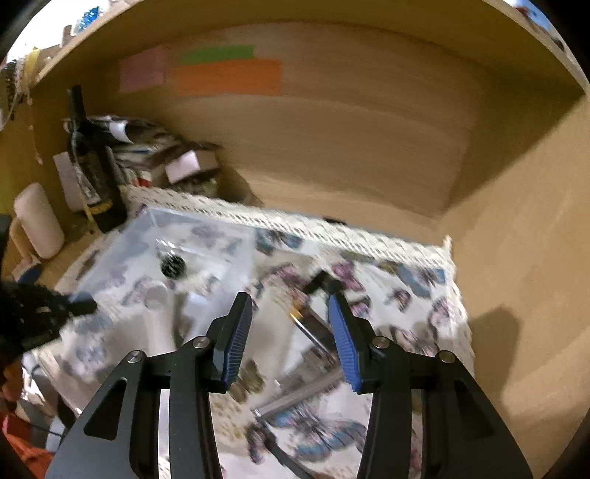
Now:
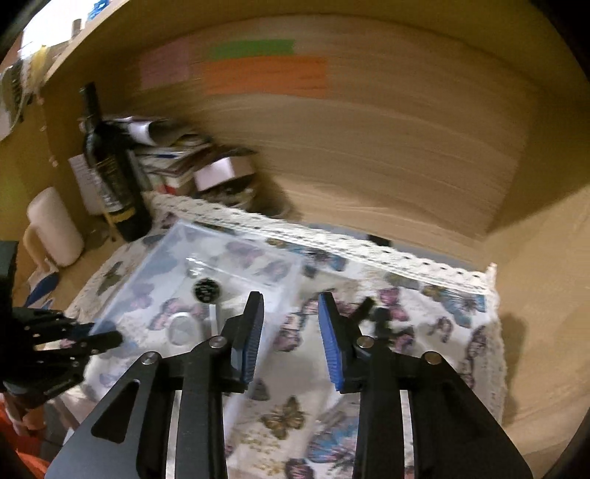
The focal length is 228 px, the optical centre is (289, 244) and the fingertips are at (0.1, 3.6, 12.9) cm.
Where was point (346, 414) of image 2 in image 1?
[303, 378]
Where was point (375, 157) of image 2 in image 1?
[328, 145]
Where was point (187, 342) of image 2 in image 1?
[156, 312]
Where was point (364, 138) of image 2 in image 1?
[317, 129]
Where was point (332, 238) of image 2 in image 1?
[290, 220]
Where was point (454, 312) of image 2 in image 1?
[411, 284]
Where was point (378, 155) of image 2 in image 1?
[330, 143]
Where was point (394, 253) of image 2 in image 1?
[348, 232]
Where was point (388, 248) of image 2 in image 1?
[342, 227]
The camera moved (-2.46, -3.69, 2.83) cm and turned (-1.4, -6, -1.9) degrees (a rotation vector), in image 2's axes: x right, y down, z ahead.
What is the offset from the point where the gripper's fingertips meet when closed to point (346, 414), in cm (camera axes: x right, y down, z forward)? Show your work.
In image 1: (303, 378)
Lens distortion: too large to triangulate
Depth by eye: about 17.3 cm
Right of the camera: about 5.6 cm
Down from the camera: about 16.7 cm
From the fingertips = (right, down, depth) - fingertips = (5.6, 16.7, 17.3) - (0.1, 3.6, 12.9) = (5.5, 13.1, 4.4) cm
If I closed now, would that point be between the fingertips? no
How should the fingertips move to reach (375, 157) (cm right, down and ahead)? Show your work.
In image 1: (328, 145)
Lens distortion: too large to triangulate
Depth by eye: about 29.8 cm
Right of the camera: about 12.6 cm
Down from the camera: about -12.7 cm
From the fingertips = (right, down, depth) - fingertips = (12.6, -12.7, 29.8) - (0.1, 3.6, 12.9) = (12.5, -16.3, 16.9) cm
If I closed now, would that point be between the fingertips? no
